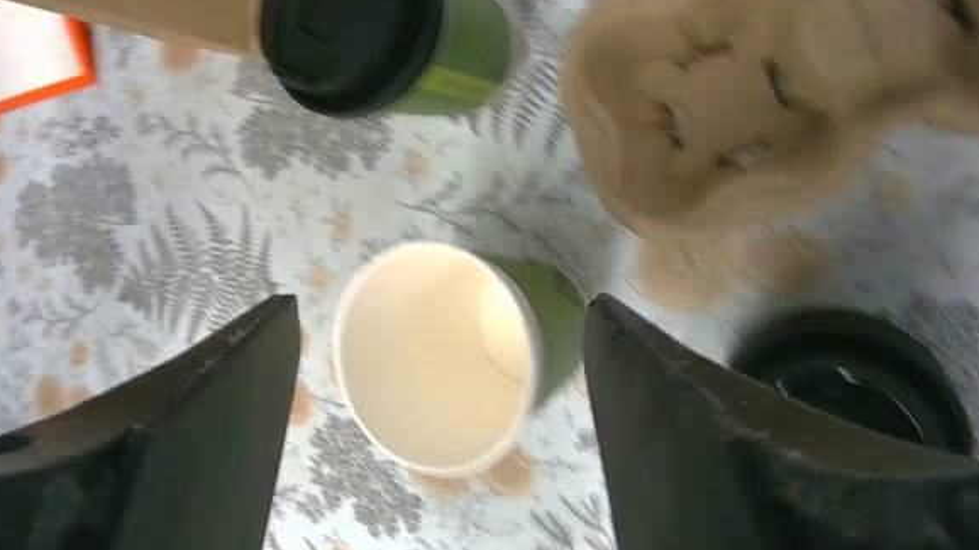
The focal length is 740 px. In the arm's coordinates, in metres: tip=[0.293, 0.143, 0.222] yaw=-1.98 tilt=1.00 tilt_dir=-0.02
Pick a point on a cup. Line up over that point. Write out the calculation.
Cup: at (453, 398)
Spot straight below the gripper: (684, 267)
Offset right in the image ≈ -0.078 m
Offset up in the image ≈ -0.054 m
Image right, in the arm's axes = (cos(yaw), sin(yaw)) = (cos(-1.98), sin(-1.98)) = (-0.398, -0.917)
Image up, in the arm's axes = (-sin(yaw), cos(yaw)) = (0.917, -0.398)
Move = offset right × image right + offset up × image up = -0.078 × (-0.398, -0.917) + (-0.054) × (0.917, -0.398) = (-0.018, 0.093) m
Target = tip + move = (0.293, 0.143) + (-0.018, 0.093) = (0.275, 0.236) m
Distance to move = √((-0.018)² + 0.093²) = 0.095 m
Lined up before moving (within 0.02 m)? 0.095 ≥ 0.02, so no
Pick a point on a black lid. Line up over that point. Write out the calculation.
Black lid: at (353, 4)
Spot straight below the gripper: (684, 267)
Offset right in the image ≈ -0.096 m
Offset up in the image ≈ 0.105 m
Image right, in the arm's axes = (cos(yaw), sin(yaw)) = (cos(-1.98), sin(-1.98)) = (-0.398, -0.917)
Image up, in the arm's axes = (-sin(yaw), cos(yaw)) = (0.917, -0.398)
Move = offset right × image right + offset up × image up = -0.096 × (-0.398, -0.917) + 0.105 × (0.917, -0.398) = (0.134, 0.046) m
Target = tip + move = (0.293, 0.143) + (0.134, 0.046) = (0.427, 0.189) m
Distance to move = √(0.134² + 0.046²) = 0.142 m
Lined up before moving (within 0.02 m)? 0.142 ≥ 0.02, so no
